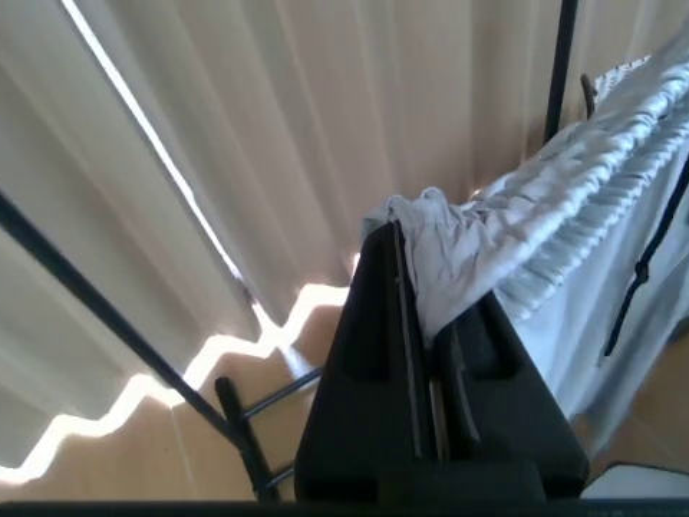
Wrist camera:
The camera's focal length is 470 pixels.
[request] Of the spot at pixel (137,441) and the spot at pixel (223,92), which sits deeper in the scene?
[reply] The spot at pixel (137,441)
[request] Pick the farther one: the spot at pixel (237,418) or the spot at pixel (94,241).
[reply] The spot at pixel (237,418)
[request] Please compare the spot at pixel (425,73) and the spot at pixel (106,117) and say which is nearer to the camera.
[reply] The spot at pixel (106,117)
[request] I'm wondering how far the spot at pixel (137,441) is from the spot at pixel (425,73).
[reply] 103.5 centimeters
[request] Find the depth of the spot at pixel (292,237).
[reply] 102.5 centimeters
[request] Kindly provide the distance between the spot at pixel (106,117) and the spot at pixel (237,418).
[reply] 67.5 centimeters
